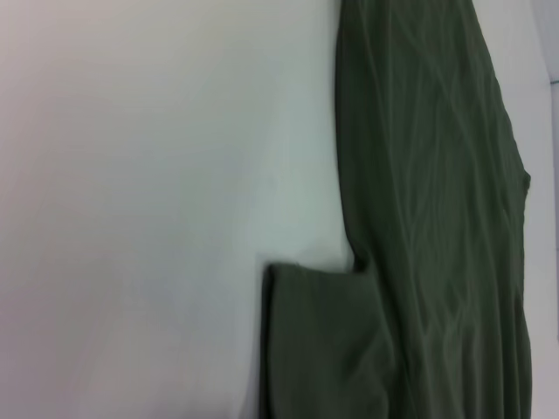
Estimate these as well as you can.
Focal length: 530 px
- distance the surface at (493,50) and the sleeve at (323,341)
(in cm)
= 54.6
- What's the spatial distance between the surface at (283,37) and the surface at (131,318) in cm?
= 14.7
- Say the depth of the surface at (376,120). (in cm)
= 27.5
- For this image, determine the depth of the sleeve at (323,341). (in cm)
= 23.1
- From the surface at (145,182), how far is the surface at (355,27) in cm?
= 17.9
